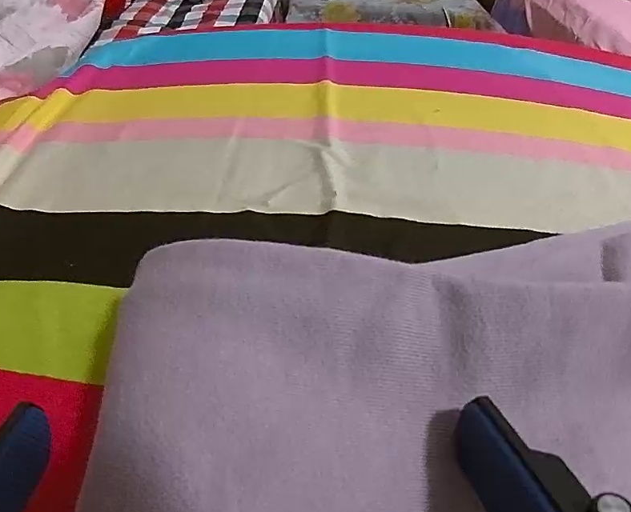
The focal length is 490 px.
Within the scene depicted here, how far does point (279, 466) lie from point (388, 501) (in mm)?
26

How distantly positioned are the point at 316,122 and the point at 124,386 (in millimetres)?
190

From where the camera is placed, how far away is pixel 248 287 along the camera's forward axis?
0.130 m

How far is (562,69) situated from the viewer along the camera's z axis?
1.110ft

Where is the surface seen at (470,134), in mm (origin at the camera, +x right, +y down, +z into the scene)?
(86, -67, 258)

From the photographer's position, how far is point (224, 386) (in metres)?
0.113

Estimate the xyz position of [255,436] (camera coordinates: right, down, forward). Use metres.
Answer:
(-0.013, 0.041, 0.106)

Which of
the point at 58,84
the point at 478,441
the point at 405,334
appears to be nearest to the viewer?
the point at 478,441

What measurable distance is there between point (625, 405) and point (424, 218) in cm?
11.6

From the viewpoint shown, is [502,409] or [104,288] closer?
[502,409]

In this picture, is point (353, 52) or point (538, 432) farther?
point (353, 52)

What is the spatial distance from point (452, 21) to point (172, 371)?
1115 millimetres

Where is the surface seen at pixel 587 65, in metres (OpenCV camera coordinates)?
(0.235, -0.161, 0.352)

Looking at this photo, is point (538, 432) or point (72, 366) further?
point (72, 366)

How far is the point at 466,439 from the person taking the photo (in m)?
0.106

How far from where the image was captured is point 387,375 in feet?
0.391

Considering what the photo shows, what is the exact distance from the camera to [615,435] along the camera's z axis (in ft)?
0.366

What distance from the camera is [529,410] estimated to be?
0.116 m

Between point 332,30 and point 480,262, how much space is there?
27.8 centimetres

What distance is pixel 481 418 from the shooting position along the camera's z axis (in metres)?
0.104

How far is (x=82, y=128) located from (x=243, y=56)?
12.9cm

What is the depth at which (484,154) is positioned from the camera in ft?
0.804

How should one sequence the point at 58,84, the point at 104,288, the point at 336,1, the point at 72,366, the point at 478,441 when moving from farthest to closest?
the point at 336,1 → the point at 58,84 → the point at 104,288 → the point at 72,366 → the point at 478,441
